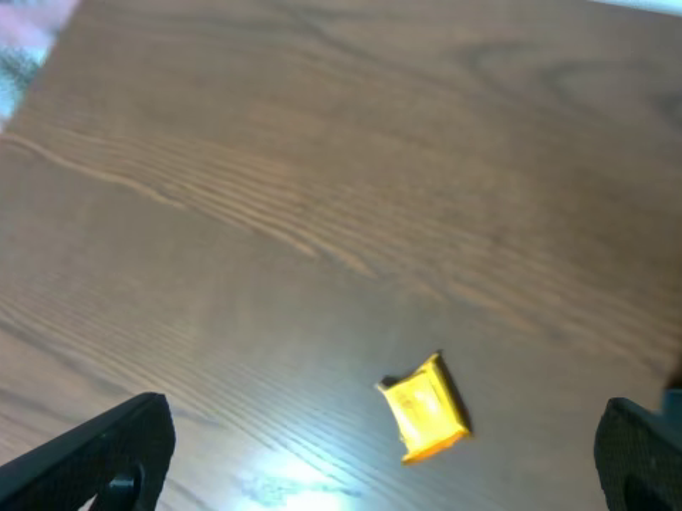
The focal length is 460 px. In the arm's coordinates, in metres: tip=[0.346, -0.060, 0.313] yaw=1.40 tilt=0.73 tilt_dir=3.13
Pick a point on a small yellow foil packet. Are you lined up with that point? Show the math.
Small yellow foil packet: at (421, 399)
Going straight down, the gripper lands at: (431, 389)
Offset right in the image ≈ -0.009 m
Offset up in the image ≈ -0.009 m
Image right, in the arm's axes = (cos(yaw), sin(yaw)) = (cos(1.40), sin(1.40)) = (0.170, 0.985)
Image up, in the arm's axes = (-sin(yaw), cos(yaw)) = (-0.985, 0.170)
Move = offset right × image right + offset up × image up = -0.009 × (0.170, 0.985) + (-0.009) × (-0.985, 0.170) = (0.007, -0.010) m
Goal = tip + move = (0.346, -0.060) + (0.007, -0.010) = (0.353, -0.070) m
Distance to move = √(0.007² + (-0.010)²) = 0.012 m
Lined up (within 0.02 m)? 0.012 < 0.02, so yes
